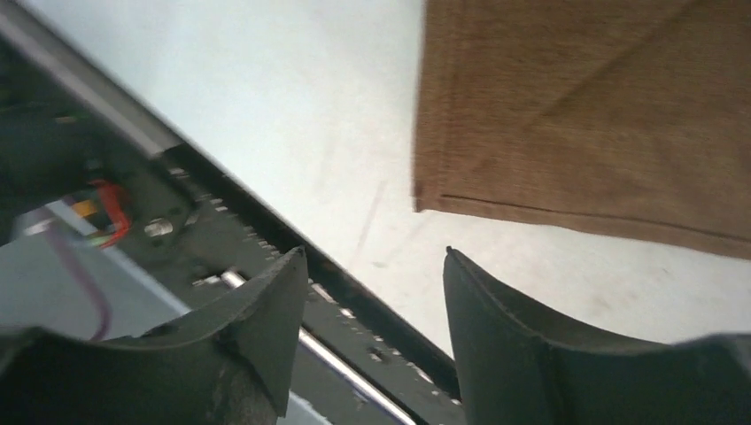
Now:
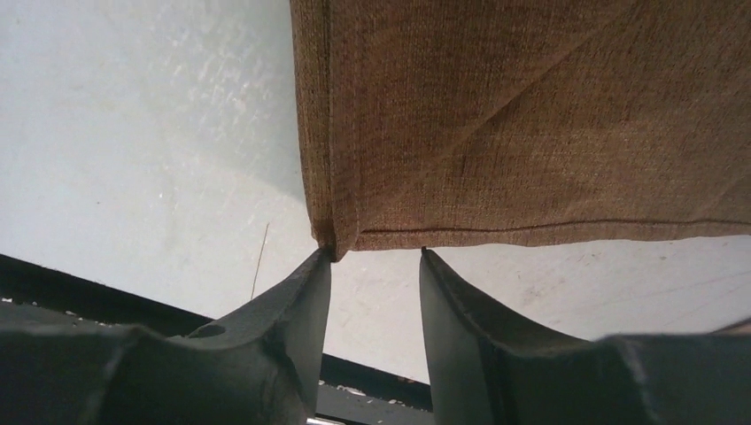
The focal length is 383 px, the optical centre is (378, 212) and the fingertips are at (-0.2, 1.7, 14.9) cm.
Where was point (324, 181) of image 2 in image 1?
[421, 143]
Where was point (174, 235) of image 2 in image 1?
[323, 179]
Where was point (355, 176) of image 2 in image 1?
[442, 138]
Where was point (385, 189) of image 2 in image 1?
[465, 159]
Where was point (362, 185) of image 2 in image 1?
[447, 149]
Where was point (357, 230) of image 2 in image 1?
[439, 193]
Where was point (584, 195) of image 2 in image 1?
[640, 193]
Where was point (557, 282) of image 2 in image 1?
[627, 294]
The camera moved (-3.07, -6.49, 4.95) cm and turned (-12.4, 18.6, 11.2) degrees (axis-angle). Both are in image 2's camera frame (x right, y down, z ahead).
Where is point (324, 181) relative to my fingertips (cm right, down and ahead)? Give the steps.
Match in image 1: (421, 143)
Lens distortion: small
With the camera's turn undone = (421, 143) rotated by (12.4, -18.6, -11.2) degrees = (270, 54)
Parallax in y = 54 − 181 = -127 px
Pixels from centre = 54 − 212 = -158 px
Depth = (focal length × move down − pixels from centre × move ahead) ÷ parallax = (383 × (-6.49) − (-158) × 4.95) ÷ (-127) = (-2485.67 − (-782.1)) ÷ (-127) = -1703.57 ÷ (-127) = 13.4 cm
Right of the camera = (x − centre x) × depth ÷ focal length = (324 − 378) × 13.4 ÷ 383 = -1.9 cm
Down from the camera = (y − centre y) × depth ÷ focal length = (181 − 212) × 13.4 ÷ 383 = -1.1 cm
From the fingertips = (right, down, depth) − fingertips = (-1.9, -1.1, 13.4) − (-0.2, 1.7, 14.9) = (-1.7, -2.8, -1.5) cm
Is that point where the fingertips would close? no
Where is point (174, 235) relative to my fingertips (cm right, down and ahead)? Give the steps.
Match in image 1: (323, 179)
Lens distortion: small
With the camera's turn undone = (323, 179) rotated by (12.4, -18.6, -11.2) degrees = (164, 110)
Parallax in y = 110 − 235 = -125 px
Pixels from centre = 110 − 212 = -102 px
Depth = (focal length × move down − pixels from centre × move ahead) ÷ parallax = (383 × (-6.49) − (-102) × 4.95) ÷ (-125) = (-2485.67 − (-504.9)) ÷ (-125) = -1980.77 ÷ (-125) = 15.8 cm
Right of the camera = (x − centre x) × depth ÷ focal length = (174 − 378) × 15.8 ÷ 383 = -8.4 cm
Down from the camera = (y − centre y) × depth ÷ focal length = (235 − 212) × 15.8 ÷ 383 = 0.9 cm
From the fingertips = (right, down, depth) − fingertips = (-8.4, 0.9, 15.8) − (-0.2, 1.7, 14.9) = (-8.2, -0.8, 0.9) cm
Is that point where the fingertips would close? no
